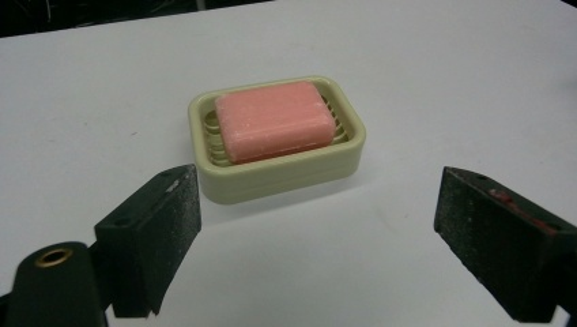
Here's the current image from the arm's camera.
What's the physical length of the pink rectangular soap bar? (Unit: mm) ~75 mm
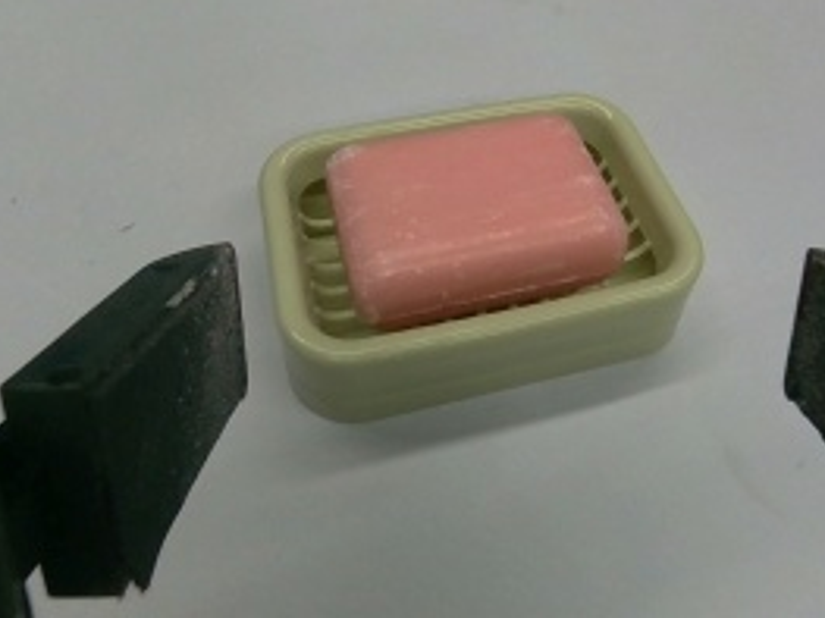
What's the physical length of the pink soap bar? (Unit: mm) ~76 mm
